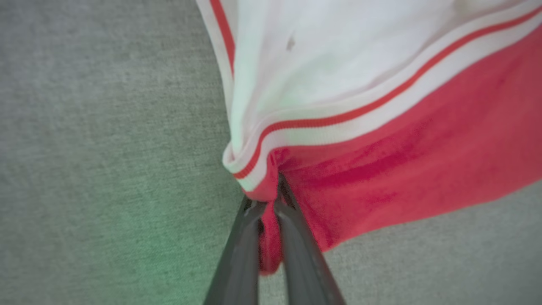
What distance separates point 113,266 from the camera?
98 millimeters

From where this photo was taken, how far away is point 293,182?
100 millimeters

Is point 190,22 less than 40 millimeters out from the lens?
no

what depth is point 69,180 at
90 millimeters

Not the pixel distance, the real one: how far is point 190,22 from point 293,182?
85 millimeters

